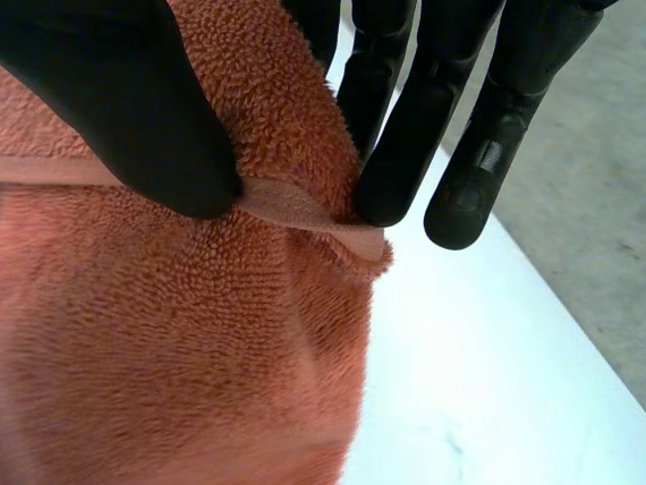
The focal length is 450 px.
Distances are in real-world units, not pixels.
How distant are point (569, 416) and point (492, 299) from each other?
13.7cm

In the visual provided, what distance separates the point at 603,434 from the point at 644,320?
0.597ft

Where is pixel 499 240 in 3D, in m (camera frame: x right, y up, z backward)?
(0.240, 0.002, -0.612)

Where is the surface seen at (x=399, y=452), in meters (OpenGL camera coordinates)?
(0.050, -0.138, -0.294)

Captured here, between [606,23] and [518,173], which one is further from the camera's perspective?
[518,173]

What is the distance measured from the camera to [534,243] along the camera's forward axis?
63.6cm

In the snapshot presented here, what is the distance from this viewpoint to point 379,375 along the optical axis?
0.321 m

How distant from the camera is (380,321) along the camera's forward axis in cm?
35.4

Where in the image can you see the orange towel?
(161, 354)

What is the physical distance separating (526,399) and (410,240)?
18.5cm

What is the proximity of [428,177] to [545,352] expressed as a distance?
0.249 metres

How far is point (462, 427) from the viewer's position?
1.134ft

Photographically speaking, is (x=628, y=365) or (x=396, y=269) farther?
(x=628, y=365)

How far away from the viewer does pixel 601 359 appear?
60.5cm

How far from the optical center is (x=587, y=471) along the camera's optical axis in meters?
0.421

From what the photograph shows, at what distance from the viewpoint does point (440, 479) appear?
303 mm

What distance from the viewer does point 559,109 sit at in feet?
1.892

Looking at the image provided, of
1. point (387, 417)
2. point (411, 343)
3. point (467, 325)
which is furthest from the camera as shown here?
point (467, 325)
